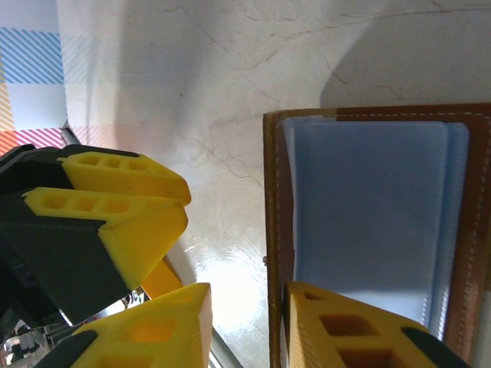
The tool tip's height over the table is seven centimetres.
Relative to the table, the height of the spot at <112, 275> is nine centimetres.
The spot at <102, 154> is seven centimetres above the table.
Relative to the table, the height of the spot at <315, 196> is two centimetres.
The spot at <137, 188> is seven centimetres above the table.
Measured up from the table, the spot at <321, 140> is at two centimetres.
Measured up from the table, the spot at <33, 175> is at eleven centimetres.
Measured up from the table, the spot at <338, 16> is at zero centimetres.
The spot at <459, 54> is zero centimetres above the table.
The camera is twelve centimetres above the table.
